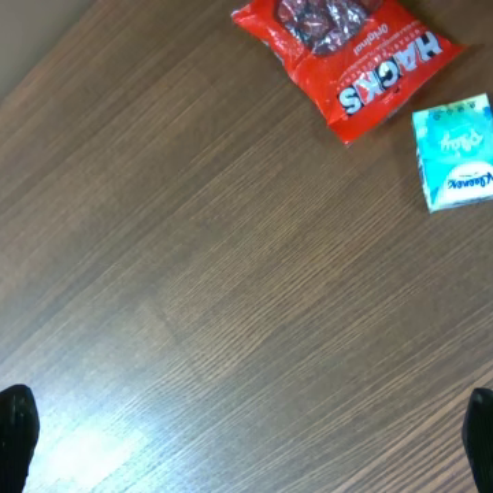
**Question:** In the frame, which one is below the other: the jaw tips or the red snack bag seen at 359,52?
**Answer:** In the frame, the jaw tips are below the red snack bag seen at 359,52.

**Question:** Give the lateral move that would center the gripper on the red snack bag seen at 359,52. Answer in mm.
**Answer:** Around 83 millimeters to the right.

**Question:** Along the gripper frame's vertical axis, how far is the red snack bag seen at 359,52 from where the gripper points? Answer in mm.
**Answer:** You'd move 65 millimeters up.

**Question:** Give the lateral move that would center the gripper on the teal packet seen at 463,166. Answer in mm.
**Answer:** Around 150 millimeters to the right.

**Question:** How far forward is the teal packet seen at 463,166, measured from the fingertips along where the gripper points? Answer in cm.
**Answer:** Roughly 23.8 centimeters ahead of the tips.

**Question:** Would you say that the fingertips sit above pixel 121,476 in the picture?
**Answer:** Yes.

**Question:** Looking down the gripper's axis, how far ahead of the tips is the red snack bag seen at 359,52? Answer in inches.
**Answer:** Roughly 12.1 inches.

